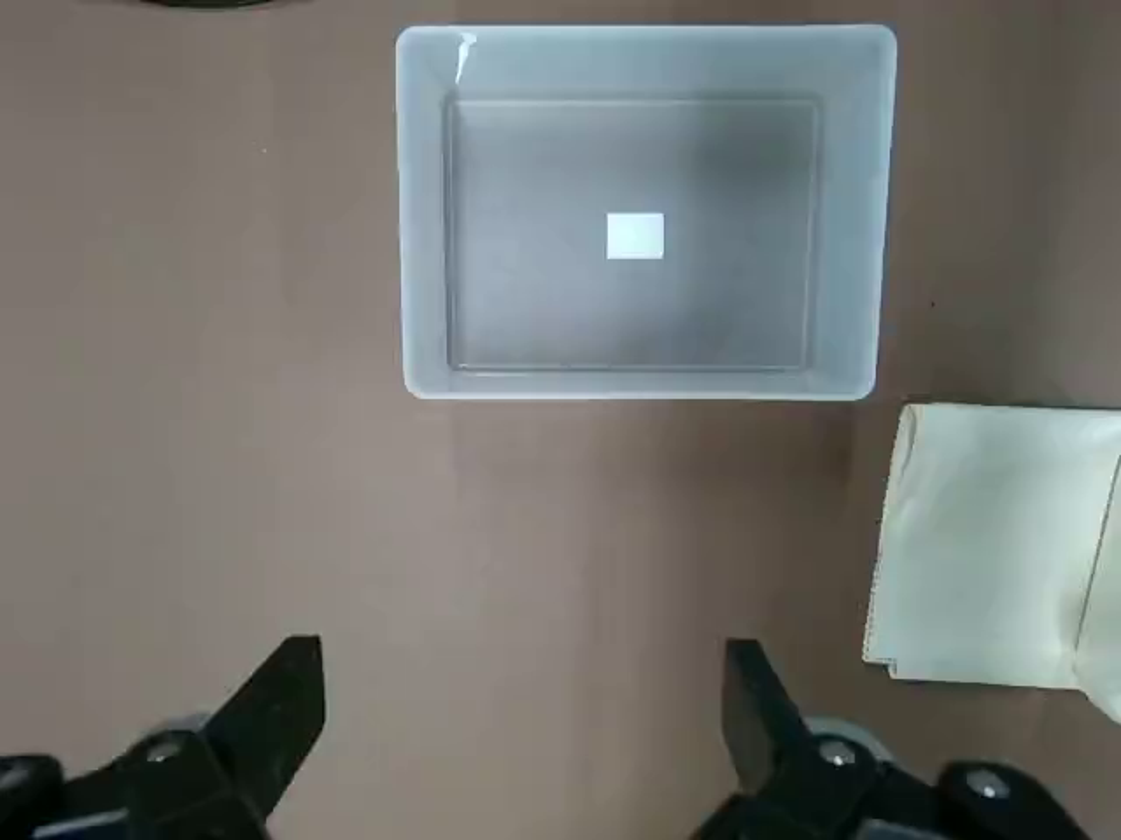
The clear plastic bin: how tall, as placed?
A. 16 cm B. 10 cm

B

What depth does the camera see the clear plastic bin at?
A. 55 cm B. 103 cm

A

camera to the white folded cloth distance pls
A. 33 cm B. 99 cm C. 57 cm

C

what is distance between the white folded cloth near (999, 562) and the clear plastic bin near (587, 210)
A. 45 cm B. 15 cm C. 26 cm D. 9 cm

A

